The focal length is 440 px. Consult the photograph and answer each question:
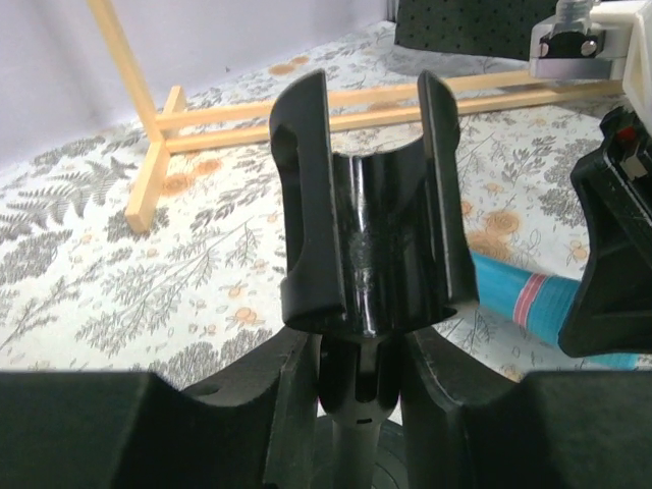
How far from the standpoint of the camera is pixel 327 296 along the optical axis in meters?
0.081

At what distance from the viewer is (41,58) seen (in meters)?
0.522

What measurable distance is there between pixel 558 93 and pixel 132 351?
521 mm

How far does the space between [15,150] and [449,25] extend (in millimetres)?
543

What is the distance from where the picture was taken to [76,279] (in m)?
0.380

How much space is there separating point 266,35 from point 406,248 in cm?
68.5

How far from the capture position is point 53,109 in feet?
1.814

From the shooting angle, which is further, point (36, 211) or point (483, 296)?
point (36, 211)

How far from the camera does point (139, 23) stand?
1.861 ft

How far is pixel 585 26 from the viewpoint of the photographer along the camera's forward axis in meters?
0.168

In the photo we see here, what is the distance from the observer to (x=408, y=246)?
0.087 m

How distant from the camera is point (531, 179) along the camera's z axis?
1.340ft

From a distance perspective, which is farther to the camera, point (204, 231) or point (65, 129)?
point (65, 129)

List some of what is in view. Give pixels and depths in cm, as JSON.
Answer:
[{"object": "clip", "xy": [374, 234], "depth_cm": 8.8}, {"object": "stand", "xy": [357, 398], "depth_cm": 11.0}]

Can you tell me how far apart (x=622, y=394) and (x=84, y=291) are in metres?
0.401

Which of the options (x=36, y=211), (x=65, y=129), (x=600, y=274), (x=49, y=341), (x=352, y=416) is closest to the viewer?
(x=352, y=416)

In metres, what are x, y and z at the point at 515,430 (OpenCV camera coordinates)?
(0.019, 0.019, 0.043)

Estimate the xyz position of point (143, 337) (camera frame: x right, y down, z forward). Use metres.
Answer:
(-0.131, 0.067, 0.327)
